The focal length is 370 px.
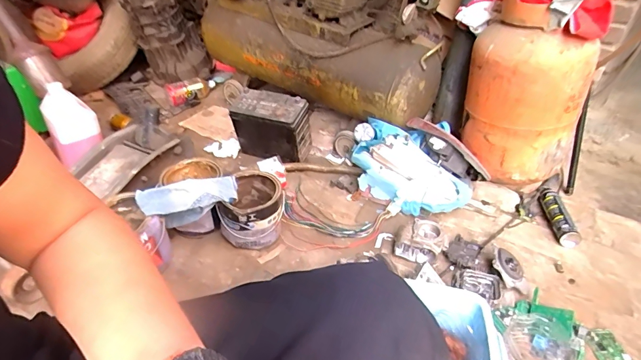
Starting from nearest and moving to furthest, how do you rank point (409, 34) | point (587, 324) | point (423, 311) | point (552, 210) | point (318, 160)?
point (423, 311) → point (587, 324) → point (552, 210) → point (409, 34) → point (318, 160)

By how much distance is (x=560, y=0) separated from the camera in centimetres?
81.7

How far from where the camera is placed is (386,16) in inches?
54.46

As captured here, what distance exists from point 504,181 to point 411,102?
0.369 m

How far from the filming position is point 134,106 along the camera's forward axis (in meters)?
1.613

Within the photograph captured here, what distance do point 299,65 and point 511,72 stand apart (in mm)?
687

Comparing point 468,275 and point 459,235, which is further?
point 459,235

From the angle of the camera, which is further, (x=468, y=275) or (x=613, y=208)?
(x=613, y=208)

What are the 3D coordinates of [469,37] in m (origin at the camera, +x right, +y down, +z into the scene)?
(0.456, -0.436, 1.135)

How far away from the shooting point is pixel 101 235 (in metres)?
0.314

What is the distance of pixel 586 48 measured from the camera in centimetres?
86.3

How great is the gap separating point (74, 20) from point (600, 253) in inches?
80.30

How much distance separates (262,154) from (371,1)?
0.677 metres

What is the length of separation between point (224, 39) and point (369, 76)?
673 mm

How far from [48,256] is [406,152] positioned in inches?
36.94

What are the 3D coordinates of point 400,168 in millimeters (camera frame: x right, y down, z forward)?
(230, -33, 1072)

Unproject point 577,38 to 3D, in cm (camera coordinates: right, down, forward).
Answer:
(58.8, -32.4, 84.7)

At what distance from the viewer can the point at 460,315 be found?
682 millimetres

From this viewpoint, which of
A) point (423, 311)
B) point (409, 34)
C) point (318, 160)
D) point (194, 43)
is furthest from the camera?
point (194, 43)

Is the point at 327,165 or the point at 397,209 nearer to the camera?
the point at 397,209

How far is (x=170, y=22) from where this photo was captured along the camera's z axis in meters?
1.600

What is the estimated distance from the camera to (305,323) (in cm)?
28.9

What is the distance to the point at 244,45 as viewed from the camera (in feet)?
4.720
